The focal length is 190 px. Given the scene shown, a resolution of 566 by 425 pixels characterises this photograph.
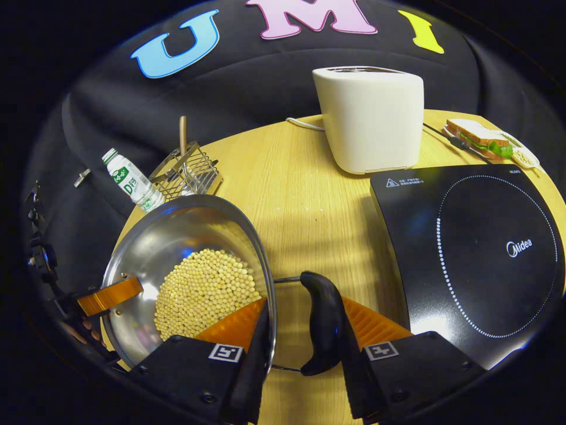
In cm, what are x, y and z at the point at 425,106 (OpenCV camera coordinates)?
(52.1, -46.7, 45.6)

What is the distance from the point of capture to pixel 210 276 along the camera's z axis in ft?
0.658

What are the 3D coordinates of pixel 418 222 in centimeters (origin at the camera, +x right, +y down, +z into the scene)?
(11.6, 0.9, 13.4)

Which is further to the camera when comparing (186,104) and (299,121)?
(186,104)

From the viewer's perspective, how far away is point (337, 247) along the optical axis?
19.5 cm

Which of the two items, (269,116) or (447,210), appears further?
(269,116)

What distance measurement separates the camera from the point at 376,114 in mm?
166

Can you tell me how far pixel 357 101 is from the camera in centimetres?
15.9

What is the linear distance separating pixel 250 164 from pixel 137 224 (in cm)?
24.6

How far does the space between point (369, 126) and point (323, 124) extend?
0.264m

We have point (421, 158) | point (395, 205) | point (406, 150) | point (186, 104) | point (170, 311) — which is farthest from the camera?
point (186, 104)

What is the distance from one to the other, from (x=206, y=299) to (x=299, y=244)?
13.1 centimetres

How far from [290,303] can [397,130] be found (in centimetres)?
25.0

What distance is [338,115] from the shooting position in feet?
0.626

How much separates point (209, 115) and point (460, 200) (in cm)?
70.8

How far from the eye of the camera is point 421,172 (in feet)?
0.548

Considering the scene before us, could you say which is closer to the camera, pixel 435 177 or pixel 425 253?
pixel 425 253

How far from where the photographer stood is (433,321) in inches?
3.05

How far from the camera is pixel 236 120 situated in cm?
56.7

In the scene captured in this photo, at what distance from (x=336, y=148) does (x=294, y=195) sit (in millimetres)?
96

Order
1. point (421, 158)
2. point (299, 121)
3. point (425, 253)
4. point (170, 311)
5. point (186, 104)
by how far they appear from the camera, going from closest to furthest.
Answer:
1. point (425, 253)
2. point (170, 311)
3. point (421, 158)
4. point (299, 121)
5. point (186, 104)

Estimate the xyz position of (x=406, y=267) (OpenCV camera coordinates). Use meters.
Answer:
(0.091, 0.047, 0.115)

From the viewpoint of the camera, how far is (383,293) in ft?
0.475
